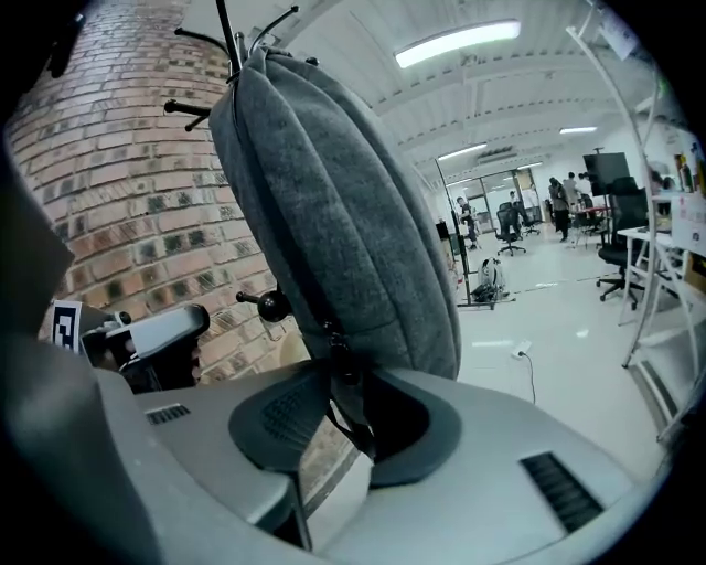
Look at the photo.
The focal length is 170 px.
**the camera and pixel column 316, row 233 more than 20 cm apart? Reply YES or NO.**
NO

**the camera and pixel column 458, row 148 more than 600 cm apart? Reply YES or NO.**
NO

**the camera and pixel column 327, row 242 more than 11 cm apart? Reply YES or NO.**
NO

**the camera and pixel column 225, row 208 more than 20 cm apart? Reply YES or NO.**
YES

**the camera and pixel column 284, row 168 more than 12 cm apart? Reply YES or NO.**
NO

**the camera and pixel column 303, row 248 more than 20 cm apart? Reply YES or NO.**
NO

